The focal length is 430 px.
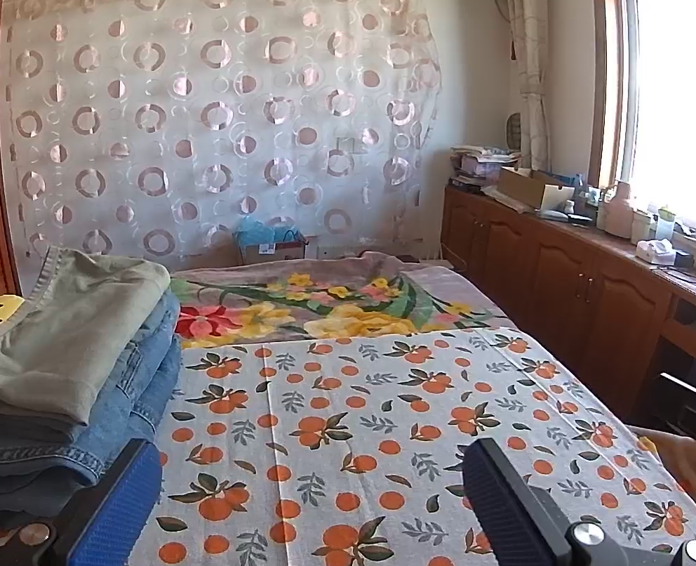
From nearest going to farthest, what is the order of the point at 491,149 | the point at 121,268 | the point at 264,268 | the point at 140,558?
the point at 140,558 → the point at 121,268 → the point at 264,268 → the point at 491,149

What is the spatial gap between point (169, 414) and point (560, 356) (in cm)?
164.6

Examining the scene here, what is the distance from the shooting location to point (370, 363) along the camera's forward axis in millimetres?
527

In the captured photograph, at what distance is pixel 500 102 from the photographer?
235.0 centimetres

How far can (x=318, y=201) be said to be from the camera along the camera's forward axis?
226.2 cm

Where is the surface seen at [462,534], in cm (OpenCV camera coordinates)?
(9.5, 19.5, 29.6)

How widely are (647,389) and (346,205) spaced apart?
66.62 inches

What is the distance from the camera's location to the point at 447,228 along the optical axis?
2426 mm

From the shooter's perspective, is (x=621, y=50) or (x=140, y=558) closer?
(x=140, y=558)

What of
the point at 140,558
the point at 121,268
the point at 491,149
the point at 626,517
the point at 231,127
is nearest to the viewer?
the point at 140,558

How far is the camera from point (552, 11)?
1849mm

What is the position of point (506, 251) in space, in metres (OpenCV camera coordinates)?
(0.754, -0.163, 1.967)

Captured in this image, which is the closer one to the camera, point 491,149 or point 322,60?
point 322,60

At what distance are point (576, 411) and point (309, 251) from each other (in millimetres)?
1939

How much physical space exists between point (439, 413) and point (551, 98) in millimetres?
2184

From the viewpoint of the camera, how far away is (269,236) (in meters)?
2.139

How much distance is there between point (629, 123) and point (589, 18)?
1.889 ft

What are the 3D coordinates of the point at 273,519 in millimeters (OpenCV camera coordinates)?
(-56, 183, 299)

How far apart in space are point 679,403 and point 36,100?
3144 millimetres

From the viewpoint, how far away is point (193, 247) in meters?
2.136

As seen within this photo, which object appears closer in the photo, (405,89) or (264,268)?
(264,268)

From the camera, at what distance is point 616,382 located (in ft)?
4.454

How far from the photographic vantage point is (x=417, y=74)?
2165mm
